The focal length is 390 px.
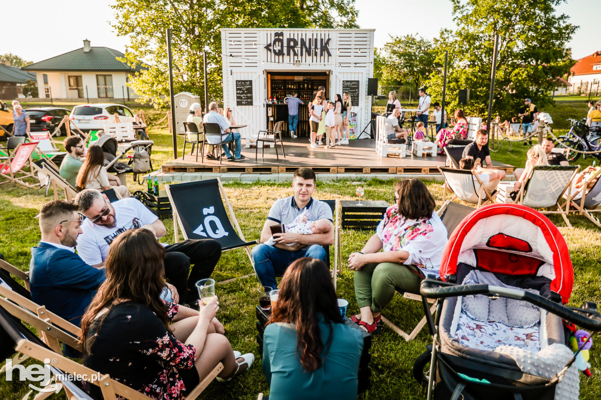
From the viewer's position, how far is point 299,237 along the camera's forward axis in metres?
3.39

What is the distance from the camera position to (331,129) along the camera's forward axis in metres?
11.6

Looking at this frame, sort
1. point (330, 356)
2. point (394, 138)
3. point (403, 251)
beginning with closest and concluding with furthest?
point (330, 356), point (403, 251), point (394, 138)

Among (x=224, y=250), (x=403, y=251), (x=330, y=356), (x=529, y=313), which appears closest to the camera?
(x=330, y=356)

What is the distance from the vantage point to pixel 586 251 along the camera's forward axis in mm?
4652

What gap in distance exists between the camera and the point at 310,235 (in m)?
3.42

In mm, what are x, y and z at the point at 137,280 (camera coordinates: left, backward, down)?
(775, -1835, 380)

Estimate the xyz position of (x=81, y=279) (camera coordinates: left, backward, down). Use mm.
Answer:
(1354, -2398, 493)

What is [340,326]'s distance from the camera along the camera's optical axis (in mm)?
1695

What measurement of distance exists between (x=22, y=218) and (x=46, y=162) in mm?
956

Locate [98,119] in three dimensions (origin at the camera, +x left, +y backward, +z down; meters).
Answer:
(8.23, -15.75, -3.26)

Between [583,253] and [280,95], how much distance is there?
1252cm

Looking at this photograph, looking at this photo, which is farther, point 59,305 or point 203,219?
point 203,219

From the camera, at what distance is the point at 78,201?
3072 millimetres

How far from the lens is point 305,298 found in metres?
1.69

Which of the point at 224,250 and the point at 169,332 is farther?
the point at 224,250

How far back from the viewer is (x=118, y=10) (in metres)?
19.1

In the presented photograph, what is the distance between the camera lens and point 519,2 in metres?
16.6

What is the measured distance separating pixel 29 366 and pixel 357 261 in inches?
97.6

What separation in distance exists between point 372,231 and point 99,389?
3.98 metres

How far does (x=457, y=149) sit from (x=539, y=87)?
13.0m

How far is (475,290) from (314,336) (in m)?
0.73

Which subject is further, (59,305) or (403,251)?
(403,251)
